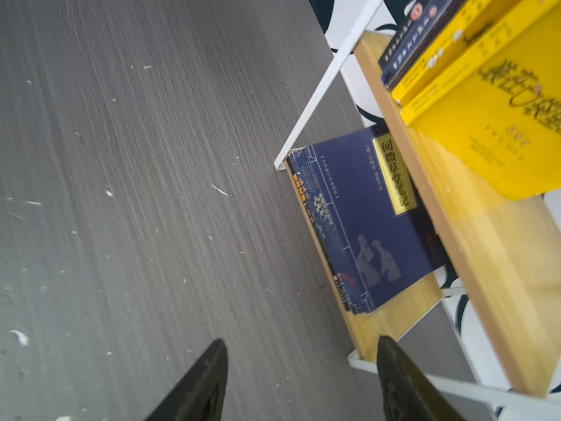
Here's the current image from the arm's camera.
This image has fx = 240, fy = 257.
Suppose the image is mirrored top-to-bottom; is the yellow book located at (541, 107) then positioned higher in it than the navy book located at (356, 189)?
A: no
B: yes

A

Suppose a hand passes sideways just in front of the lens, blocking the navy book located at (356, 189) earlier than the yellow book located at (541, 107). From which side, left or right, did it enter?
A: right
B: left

B

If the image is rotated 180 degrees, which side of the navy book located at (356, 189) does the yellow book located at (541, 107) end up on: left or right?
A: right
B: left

B

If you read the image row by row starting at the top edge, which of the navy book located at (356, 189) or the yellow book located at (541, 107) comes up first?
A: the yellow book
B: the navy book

A

